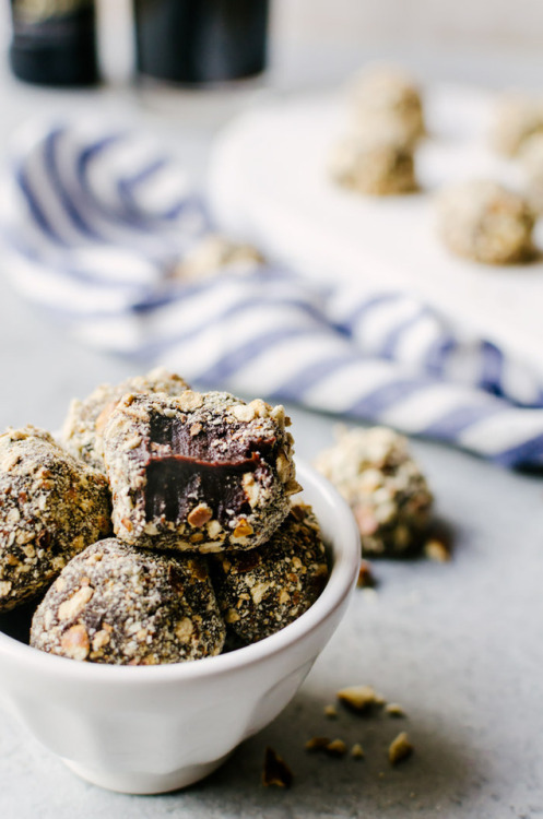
Estimate the distance between the camera and the chocolate truffle located at (198, 471). (in m)
approx. 0.235 m

How far does the spot at (244, 590) lie from the point of view of this shot? (in m)
approx. 0.241 m

Depth to the spot at (92, 522), please. (in m)
approx. 0.242 m

Would the spot at (311, 696) be more than 0.17 m from the camera in this shot? True or false?
true

What depth does the camera see the spot at (126, 495) at? (in m)
approx. 0.233 m

Give the 3D distance separating the chocolate truffle located at (198, 471) and the spot at (126, 495). (in m)
approx. 0.014 m

